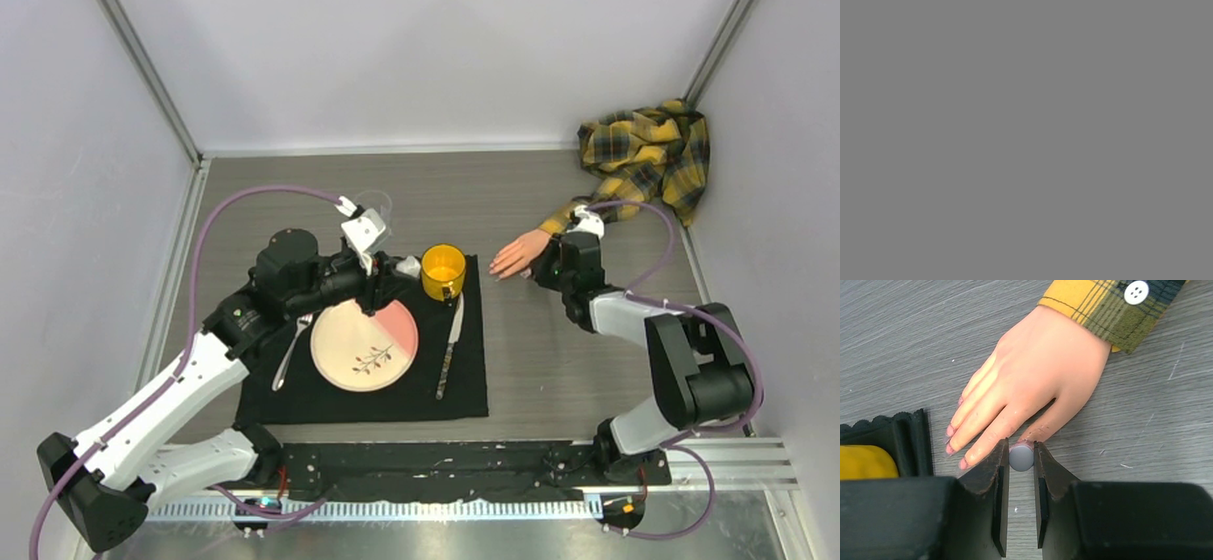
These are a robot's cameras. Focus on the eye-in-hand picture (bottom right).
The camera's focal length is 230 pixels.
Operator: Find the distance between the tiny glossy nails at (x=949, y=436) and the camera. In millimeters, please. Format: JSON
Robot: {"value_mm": 211}
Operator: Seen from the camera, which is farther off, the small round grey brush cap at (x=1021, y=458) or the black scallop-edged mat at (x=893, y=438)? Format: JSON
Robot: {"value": "black scallop-edged mat"}
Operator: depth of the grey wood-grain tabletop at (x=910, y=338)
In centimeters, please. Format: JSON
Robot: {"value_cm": 24.7}
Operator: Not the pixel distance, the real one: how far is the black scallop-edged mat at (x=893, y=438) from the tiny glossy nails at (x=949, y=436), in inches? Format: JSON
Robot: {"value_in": 2.2}
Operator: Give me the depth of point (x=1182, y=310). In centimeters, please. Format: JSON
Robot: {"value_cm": 15.8}
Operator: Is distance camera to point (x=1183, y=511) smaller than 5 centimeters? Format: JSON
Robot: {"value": true}
